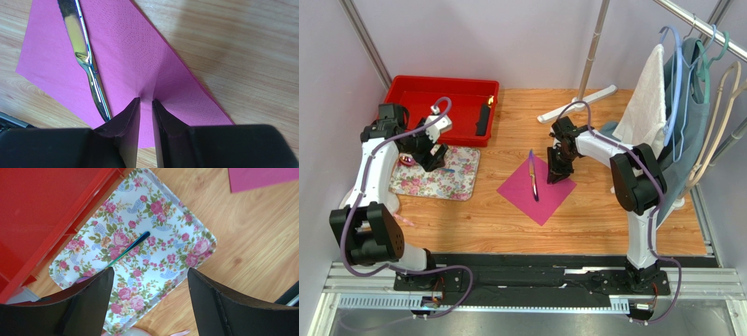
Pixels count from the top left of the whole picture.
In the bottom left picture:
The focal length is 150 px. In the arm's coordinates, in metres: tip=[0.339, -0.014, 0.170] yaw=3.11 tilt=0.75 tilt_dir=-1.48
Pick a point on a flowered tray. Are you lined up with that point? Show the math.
Flowered tray: pixel (175, 255)
Going straight down, the gripper lands at: (160, 252)
Offset right in the image ≈ 0.030 m
Offset up in the image ≈ -0.006 m
Image right, in the arm's axes = (cos(yaw), sin(yaw)) = (cos(3.11), sin(3.11)) = (-1.000, 0.032)
Image up, in the arm's axes = (-sin(yaw), cos(yaw)) = (-0.032, -1.000)
Move = offset right · image right + offset up · image up = 0.030 · (-1.000, 0.032) + (-0.006) · (-0.032, -1.000) = (-0.030, 0.007) m
New position = tip + move = (0.339, -0.014) + (-0.030, 0.007) = (0.309, -0.007) m
Length of the move = √((-0.030)² + 0.007²) = 0.031 m
Lined up (within 0.02 m)? 0.031 ≥ 0.02, so no
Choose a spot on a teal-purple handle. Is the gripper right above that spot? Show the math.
Teal-purple handle: pixel (129, 248)
Going straight down, the gripper lands at: (160, 252)
Offset right in the image ≈ -0.063 m
Offset up in the image ≈ 0.007 m
Image right, in the arm's axes = (cos(yaw), sin(yaw)) = (cos(3.11), sin(3.11)) = (-1.000, 0.032)
Image up, in the arm's axes = (-sin(yaw), cos(yaw)) = (-0.032, -1.000)
Move = offset right · image right + offset up · image up = -0.063 · (-1.000, 0.032) + 0.007 · (-0.032, -1.000) = (0.063, -0.009) m
New position = tip + move = (0.339, -0.014) + (0.063, -0.009) = (0.402, -0.023) m
Length of the move = √(0.063² + (-0.009)²) = 0.064 m
Lined up (within 0.02 m)? 0.064 ≥ 0.02, so no
